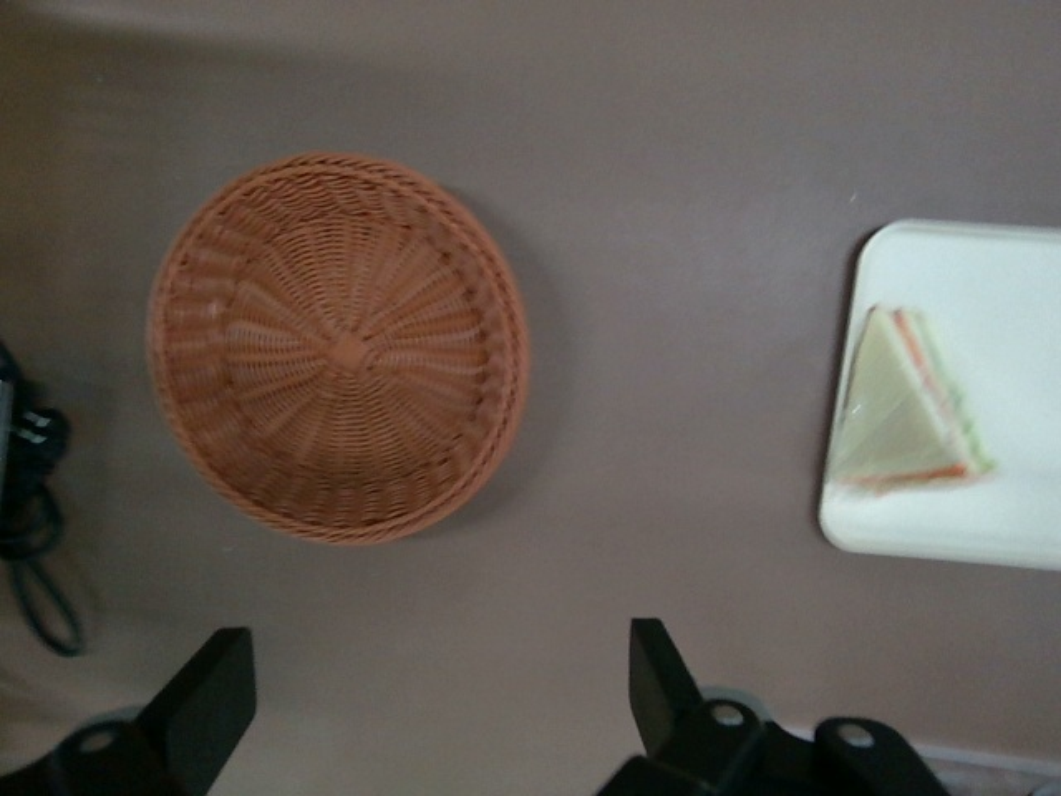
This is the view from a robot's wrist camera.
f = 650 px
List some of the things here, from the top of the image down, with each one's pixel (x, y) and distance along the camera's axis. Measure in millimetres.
white rectangular tray: [990, 296]; 500 mm
brown wicker basket: [339, 347]; 521 mm

